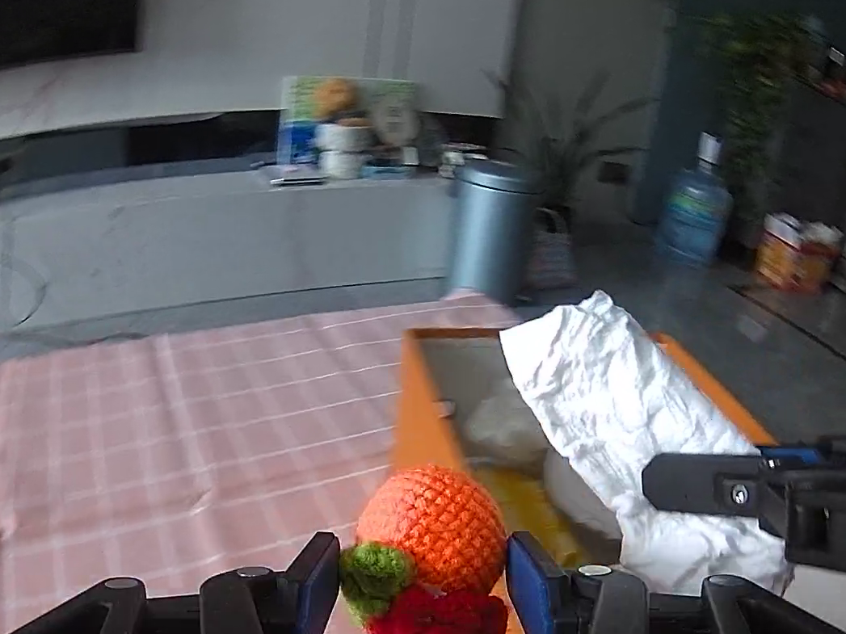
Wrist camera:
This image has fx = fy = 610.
### Does the crocheted orange fruit have a width larger than 8 cm? (Y/N)
N

### How far away from the viewer does the crocheted orange fruit sit?
The camera is 14.1 cm from the crocheted orange fruit.

### How far is the pink checked tablecloth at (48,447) away from the crocheted orange fruit at (433,526)?
Just about 42.3 cm.

### Give me the depth of the pink checked tablecloth.
Estimated at 42.4 cm.

